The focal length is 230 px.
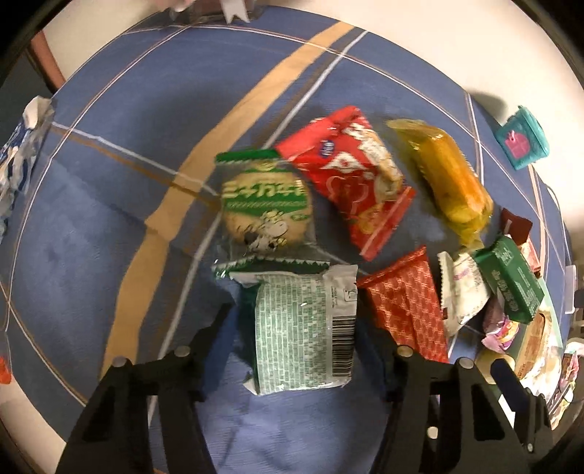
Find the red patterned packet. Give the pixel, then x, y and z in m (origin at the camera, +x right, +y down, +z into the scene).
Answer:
(408, 309), at (0.073, 0.037, 0.123)

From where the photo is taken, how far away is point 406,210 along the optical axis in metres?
0.149

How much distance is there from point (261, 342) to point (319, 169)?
92mm

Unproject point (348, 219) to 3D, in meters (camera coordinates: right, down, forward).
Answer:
(0.032, -0.017, 0.122)

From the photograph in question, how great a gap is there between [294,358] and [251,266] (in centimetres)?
5.0

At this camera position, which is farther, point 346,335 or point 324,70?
point 324,70

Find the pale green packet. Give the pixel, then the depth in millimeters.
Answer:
(303, 328), 101 millimeters

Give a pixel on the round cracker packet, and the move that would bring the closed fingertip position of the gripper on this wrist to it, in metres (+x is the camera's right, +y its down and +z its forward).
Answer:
(266, 204), offset (-0.012, -0.058, -0.018)

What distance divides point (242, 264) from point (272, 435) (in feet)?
0.376

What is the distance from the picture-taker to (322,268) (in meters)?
0.113

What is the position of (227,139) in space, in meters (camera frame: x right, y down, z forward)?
(-0.045, -0.079, 0.141)

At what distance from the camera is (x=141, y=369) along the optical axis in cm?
6.2

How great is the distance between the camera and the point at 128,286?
115 mm

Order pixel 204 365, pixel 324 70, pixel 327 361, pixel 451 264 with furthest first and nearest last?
pixel 324 70 → pixel 451 264 → pixel 327 361 → pixel 204 365

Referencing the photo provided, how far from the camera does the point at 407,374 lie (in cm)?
6.1

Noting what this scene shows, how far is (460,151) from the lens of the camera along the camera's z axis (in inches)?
4.82

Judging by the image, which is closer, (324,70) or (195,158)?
(195,158)

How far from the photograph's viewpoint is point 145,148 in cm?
13.3

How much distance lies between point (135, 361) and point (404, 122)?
25.4cm

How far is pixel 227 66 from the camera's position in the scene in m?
0.158
